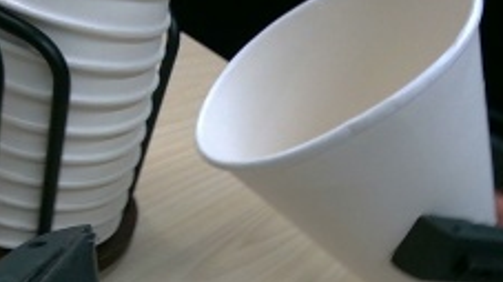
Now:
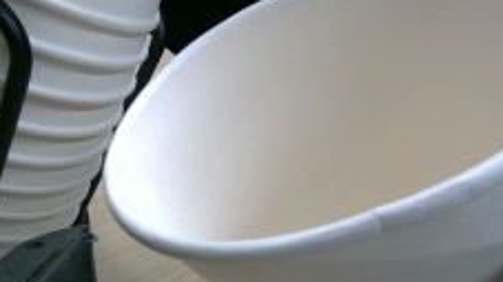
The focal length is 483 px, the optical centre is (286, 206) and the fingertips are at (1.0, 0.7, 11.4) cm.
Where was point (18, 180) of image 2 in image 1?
[74, 177]
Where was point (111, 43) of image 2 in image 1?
[133, 50]
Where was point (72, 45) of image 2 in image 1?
[101, 58]
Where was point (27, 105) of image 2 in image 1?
[72, 113]
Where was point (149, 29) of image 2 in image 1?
[163, 31]
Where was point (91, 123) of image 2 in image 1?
[126, 119]
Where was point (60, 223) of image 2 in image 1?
[113, 209]
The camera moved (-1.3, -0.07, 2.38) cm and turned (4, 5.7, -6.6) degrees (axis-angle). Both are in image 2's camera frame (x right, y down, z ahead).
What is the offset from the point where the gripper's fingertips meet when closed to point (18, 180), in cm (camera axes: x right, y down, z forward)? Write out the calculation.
In image 1: (74, 177)
Lens distortion: small
With the camera's turn undone = (74, 177) rotated by (-4, -5.7, 6.6) degrees = (18, 182)
Disparity in y = 182 - 180 = 2 px, too small to triangulate
Depth ≈ 17.7 cm
Right of the camera = (x - centre x) · depth / focal length = (18 - 286) · 17.7 / 483 = -9.8 cm
Down from the camera = (y - centre y) · depth / focal length = (180 - 206) · 17.7 / 483 = -1.0 cm
Offset = (right, down, depth) - fingertips = (-9.8, -1.0, 17.7) - (1.0, 0.7, 11.4) = (-10.8, -1.7, 6.3) cm
Between the fingers? no
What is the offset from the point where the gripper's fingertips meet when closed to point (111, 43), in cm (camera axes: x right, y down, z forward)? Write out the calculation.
In image 1: (133, 50)
Lens distortion: small
With the camera's turn undone = (133, 50) rotated by (-4, -5.7, 6.6) degrees = (100, 62)
Disparity in y = 62 - 43 = 19 px
Pixels from centre = 62 - 206 = -144 px
Depth = (focal length · move down - pixels from centre · move ahead) / disparity = (483 · (-0.07) - (-144) · 2.38) / 19 = (-33.81 - (-342.72)) / 19 = 308.91 / 19 = 16.3 cm
Right of the camera = (x - centre x) · depth / focal length = (111 - 286) · 16.3 / 483 = -5.9 cm
Down from the camera = (y - centre y) · depth / focal length = (43 - 206) · 16.3 / 483 = -5.5 cm
Offset = (right, down, depth) - fingertips = (-5.9, -5.5, 16.3) - (1.0, 0.7, 11.4) = (-6.9, -6.2, 4.9) cm
Between the fingers? no
